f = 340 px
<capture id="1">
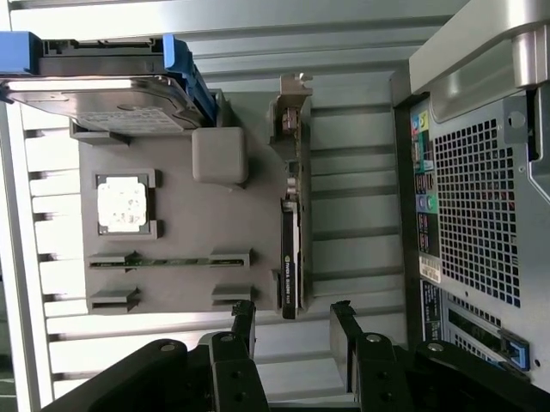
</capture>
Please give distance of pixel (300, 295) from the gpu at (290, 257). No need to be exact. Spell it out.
Thirty millimetres.
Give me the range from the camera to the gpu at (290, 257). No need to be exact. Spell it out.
Two hundred forty-eight millimetres.
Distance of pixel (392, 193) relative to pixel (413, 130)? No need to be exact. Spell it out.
Sixty-two millimetres.
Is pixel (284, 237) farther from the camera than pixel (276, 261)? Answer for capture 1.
No.
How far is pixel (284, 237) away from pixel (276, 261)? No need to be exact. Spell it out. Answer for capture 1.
Eighty-three millimetres.
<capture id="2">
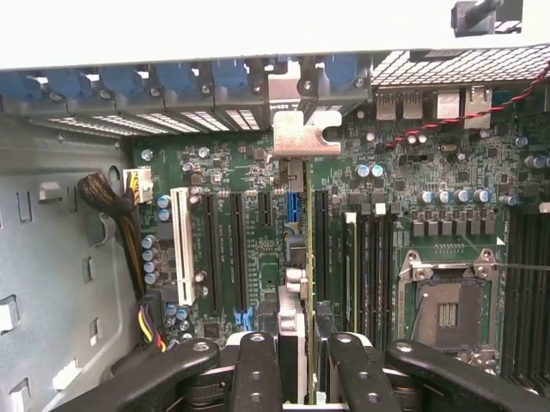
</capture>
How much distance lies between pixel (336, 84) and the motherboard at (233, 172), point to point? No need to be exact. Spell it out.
One hundred twenty-seven millimetres.
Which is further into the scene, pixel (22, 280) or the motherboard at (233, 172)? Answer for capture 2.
The motherboard at (233, 172).
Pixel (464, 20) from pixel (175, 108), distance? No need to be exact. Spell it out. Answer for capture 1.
One hundred eighty-one millimetres.
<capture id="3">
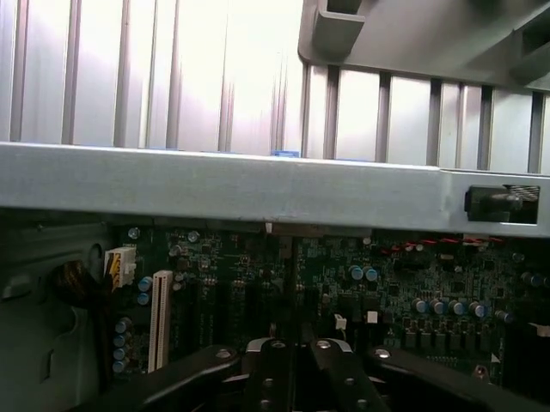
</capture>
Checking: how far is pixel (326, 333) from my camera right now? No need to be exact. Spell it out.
Two hundred thirty-three millimetres.
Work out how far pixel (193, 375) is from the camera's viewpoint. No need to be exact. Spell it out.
Eighty-seven millimetres.
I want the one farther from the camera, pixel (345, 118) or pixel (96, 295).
Pixel (345, 118).
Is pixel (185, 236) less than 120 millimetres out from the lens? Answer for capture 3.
No.
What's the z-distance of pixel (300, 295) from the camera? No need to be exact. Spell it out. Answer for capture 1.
Two hundred fifty-two millimetres.
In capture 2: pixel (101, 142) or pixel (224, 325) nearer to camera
Pixel (101, 142).
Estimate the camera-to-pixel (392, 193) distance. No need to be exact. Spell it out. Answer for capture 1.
Three hundred twenty-eight millimetres.
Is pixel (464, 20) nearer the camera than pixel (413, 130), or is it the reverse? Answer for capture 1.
Pixel (464, 20).
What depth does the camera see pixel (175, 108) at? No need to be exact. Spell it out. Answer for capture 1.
Two hundred seventeen millimetres.
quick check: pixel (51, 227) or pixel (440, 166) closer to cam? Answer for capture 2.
Pixel (51, 227).
